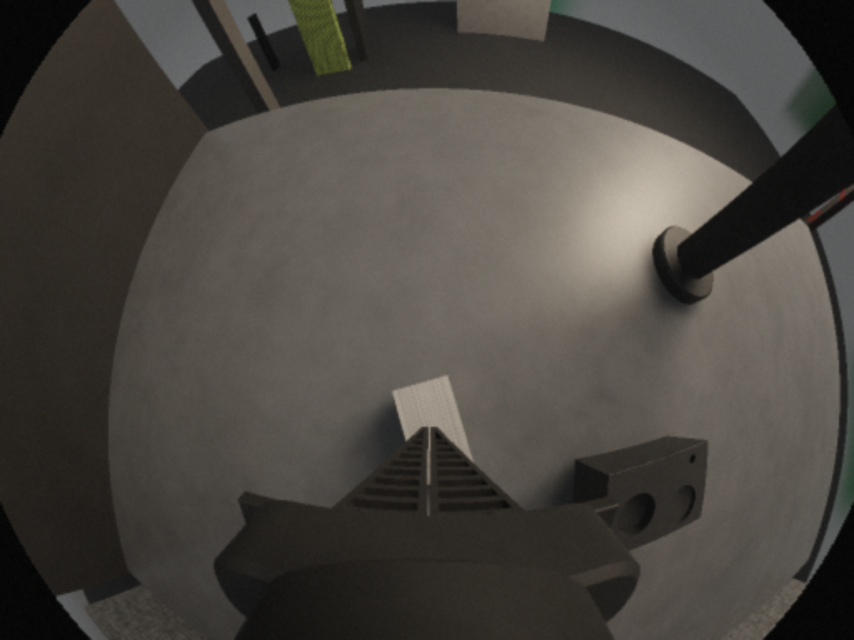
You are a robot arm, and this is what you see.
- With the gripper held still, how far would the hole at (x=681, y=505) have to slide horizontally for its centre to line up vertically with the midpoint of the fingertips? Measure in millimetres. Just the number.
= 213
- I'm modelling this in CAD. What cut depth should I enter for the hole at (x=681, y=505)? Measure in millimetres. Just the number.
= 5
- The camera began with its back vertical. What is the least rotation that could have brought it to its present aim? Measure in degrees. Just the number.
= 74
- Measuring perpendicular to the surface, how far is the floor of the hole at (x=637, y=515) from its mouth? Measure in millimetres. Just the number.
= 11
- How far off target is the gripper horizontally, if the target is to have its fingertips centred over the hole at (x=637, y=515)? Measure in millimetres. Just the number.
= 167
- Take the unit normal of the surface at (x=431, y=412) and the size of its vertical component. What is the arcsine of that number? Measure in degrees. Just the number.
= 90
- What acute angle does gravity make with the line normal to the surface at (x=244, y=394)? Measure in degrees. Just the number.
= 0
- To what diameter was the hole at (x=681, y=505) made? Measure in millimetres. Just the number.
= 36
